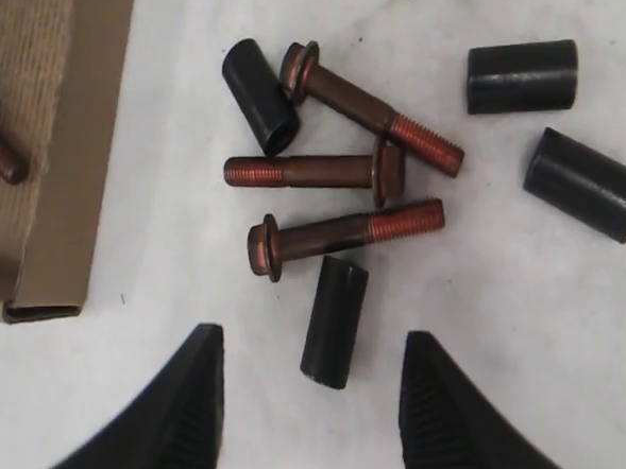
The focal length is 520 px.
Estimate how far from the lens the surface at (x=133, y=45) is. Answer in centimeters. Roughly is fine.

22 centimeters.

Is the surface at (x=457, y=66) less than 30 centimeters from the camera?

Yes.

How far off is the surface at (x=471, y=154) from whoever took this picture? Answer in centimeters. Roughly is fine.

19 centimeters.

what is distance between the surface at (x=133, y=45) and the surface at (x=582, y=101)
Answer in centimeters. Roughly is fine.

18 centimeters.

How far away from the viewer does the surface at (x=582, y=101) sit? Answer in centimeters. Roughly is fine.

18 centimeters.

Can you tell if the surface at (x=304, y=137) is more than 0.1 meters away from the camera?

Yes.

